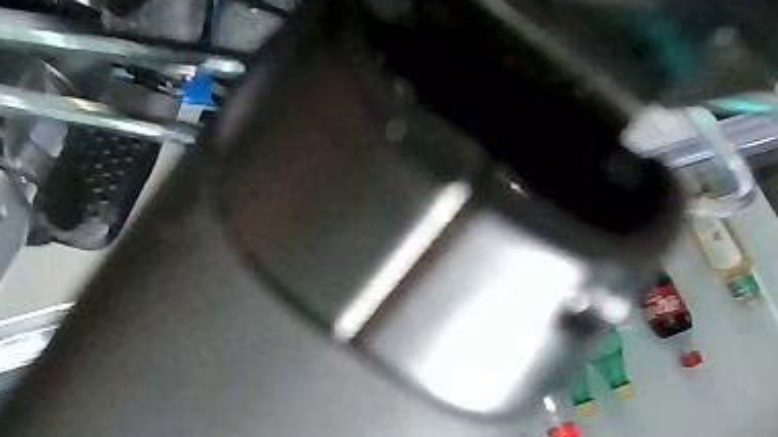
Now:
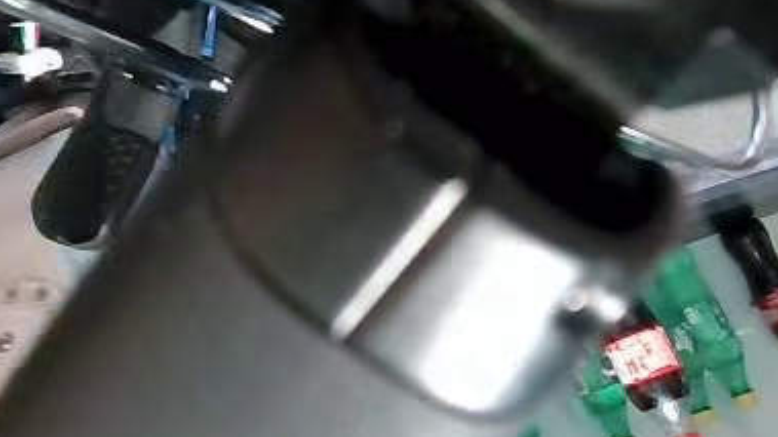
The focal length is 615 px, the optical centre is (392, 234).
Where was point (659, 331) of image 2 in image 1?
hidden
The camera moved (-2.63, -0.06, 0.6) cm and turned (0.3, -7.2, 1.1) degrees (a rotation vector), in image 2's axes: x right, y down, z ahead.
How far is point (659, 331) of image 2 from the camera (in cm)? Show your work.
In image 1: hidden, so can't triangulate
Estimated depth: about 57.3 cm
